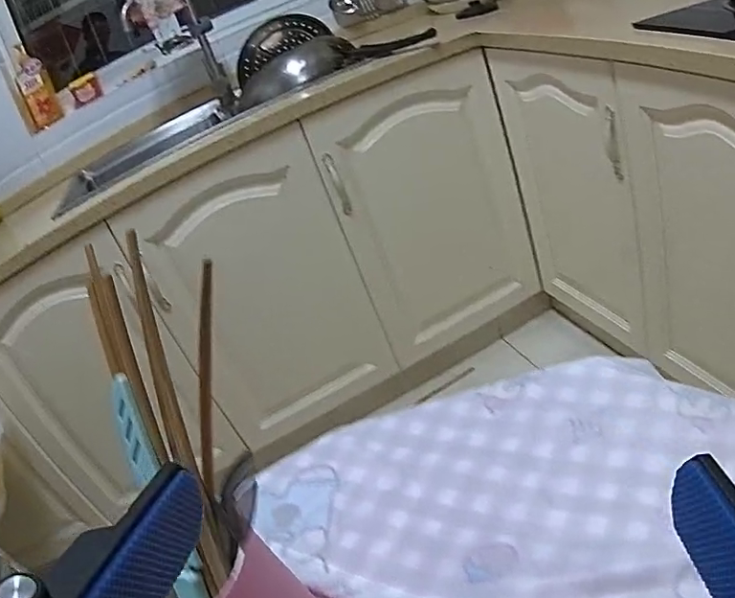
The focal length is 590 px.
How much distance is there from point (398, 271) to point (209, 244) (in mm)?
434

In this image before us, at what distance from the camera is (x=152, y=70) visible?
1.50 metres

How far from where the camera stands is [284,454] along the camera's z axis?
144.2 centimetres

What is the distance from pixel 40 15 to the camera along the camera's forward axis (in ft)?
4.48

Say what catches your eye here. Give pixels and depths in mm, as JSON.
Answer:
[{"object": "white fringed cloth", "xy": [568, 494], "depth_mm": 320}]

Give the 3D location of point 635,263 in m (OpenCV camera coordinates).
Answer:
(0.516, -0.070, 1.059)

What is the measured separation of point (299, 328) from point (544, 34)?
79.7 centimetres

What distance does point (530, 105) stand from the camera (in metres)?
1.13

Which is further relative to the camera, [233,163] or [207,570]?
[233,163]

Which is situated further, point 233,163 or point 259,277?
point 259,277

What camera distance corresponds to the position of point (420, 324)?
143.1cm

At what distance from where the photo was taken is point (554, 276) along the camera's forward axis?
1.43 metres

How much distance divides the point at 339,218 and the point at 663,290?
0.67 meters

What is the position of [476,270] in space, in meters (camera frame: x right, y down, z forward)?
(0.264, -0.069, 1.427)

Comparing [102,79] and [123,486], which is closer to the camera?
[123,486]

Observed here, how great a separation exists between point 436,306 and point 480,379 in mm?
222

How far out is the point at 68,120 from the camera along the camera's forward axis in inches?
57.63

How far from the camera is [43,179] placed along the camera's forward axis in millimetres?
1477
